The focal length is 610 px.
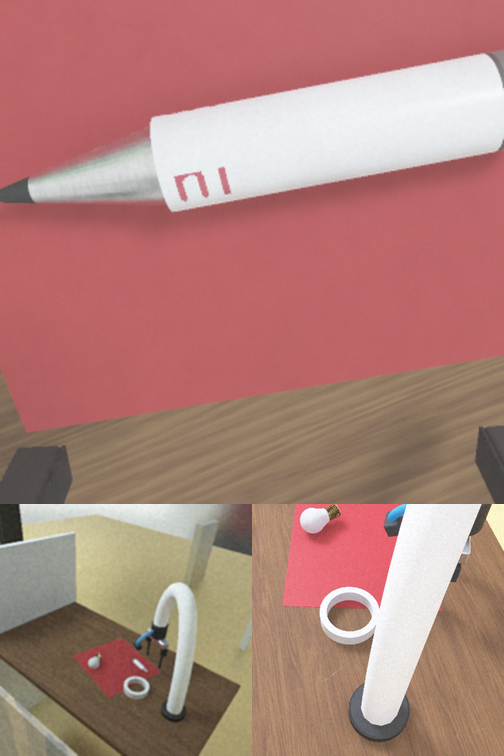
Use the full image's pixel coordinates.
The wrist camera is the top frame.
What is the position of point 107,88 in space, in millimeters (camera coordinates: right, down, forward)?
(-28, -31, 118)

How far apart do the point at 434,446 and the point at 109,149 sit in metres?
0.109

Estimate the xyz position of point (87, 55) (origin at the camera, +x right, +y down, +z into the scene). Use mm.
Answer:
(-31, -37, 115)

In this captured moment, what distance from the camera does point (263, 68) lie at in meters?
0.117

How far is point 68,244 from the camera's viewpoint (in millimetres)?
131

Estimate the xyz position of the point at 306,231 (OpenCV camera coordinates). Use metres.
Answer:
(0.011, -0.004, 0.130)

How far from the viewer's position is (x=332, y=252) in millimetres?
132

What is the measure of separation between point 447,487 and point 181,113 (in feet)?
0.394

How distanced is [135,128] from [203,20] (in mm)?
24

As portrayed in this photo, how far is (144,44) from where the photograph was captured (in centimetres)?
11.5

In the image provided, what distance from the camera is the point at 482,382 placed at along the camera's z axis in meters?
0.148

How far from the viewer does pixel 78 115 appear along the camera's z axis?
12.0 centimetres

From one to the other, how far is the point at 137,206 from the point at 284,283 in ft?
0.117

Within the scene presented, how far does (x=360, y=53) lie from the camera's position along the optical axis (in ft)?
0.380

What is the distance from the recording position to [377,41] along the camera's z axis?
0.377 feet

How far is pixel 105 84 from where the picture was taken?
118mm
